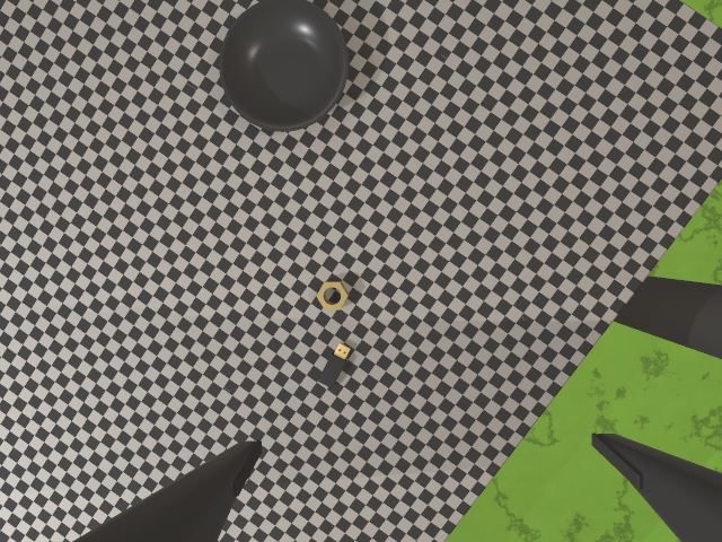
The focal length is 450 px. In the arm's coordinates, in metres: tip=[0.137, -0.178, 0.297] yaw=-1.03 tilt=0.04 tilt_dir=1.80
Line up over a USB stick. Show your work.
USB stick: at (334, 366)
Where the gripper would land: (402, 309)
Error right in the picture ≈ -0.066 m
Error up in the picture ≈ -0.051 m
Picture right, in the arm's axes = (cos(yaw), sin(yaw)) = (cos(-1.03), sin(-1.03)) = (0.515, -0.857)
Picture up, in the arm's axes = (-sin(yaw), cos(yaw)) = (0.857, 0.515)
Move = error right × picture right + error up × picture up = -0.066 × (0.515, -0.857) + (-0.051) × (0.857, 0.515) = (-0.078, 0.030) m
Goal = tip + move = (0.137, -0.178) + (-0.078, 0.030) = (0.059, -0.148) m
Length of the move = √((-0.078)² + 0.030²) = 0.084 m
Already lined up (within 0.02 m)? 0.084 ≥ 0.02, so no
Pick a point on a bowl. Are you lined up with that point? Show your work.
Bowl: at (283, 64)
Where the gripper would land: (402, 309)
Error right in the picture ≈ -0.102 m
Error up in the picture ≈ 0.232 m
Picture right, in the arm's axes = (cos(yaw), sin(yaw)) = (cos(-1.03), sin(-1.03)) = (0.515, -0.857)
Picture up, in the arm's axes = (-sin(yaw), cos(yaw)) = (0.857, 0.515)
Move = error right × picture right + error up × picture up = -0.102 × (0.515, -0.857) + 0.232 × (0.857, 0.515) = (0.146, 0.207) m
Goal = tip + move = (0.137, -0.178) + (0.146, 0.207) = (0.283, 0.029) m
Length of the move = √(0.146² + 0.207²) = 0.253 m
Lined up (within 0.02 m)? 0.253 ≥ 0.02, so no
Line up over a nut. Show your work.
Nut: at (324, 298)
Where the gripper would land: (402, 309)
Error right in the picture ≈ -0.073 m
Error up in the picture ≈ 0.013 m
Picture right, in the arm's axes = (cos(yaw), sin(yaw)) = (cos(-1.03), sin(-1.03)) = (0.515, -0.857)
Picture up, in the arm's axes = (-sin(yaw), cos(yaw)) = (0.857, 0.515)
Move = error right × picture right + error up × picture up = -0.073 × (0.515, -0.857) + 0.013 × (0.857, 0.515) = (-0.026, 0.069) m
Goal = tip + move = (0.137, -0.178) + (-0.026, 0.069) = (0.111, -0.109) m
Length of the move = √((-0.026)² + 0.069²) = 0.074 m
Already lined up (within 0.02 m)? 0.074 ≥ 0.02, so no
